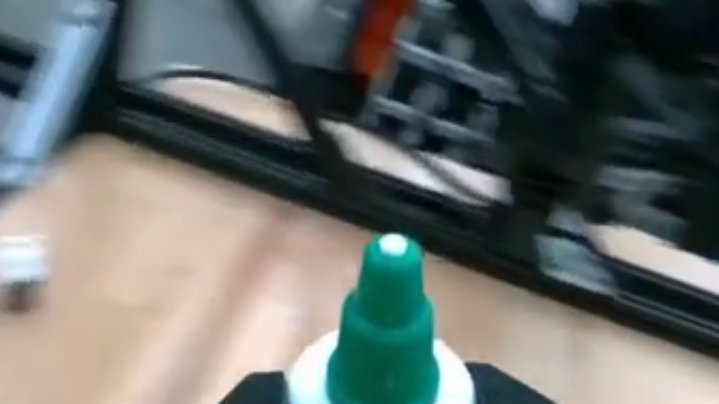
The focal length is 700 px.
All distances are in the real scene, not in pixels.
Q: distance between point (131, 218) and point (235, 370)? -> 0.154 metres
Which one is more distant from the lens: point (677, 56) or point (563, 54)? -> Point (563, 54)
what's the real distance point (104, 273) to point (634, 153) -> 0.315 metres
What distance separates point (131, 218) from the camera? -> 0.488 metres
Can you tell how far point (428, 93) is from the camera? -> 2.239 metres
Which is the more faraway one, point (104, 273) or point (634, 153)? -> Point (104, 273)
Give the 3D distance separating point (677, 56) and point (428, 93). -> 1.856 metres
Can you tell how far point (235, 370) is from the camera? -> 0.399 metres
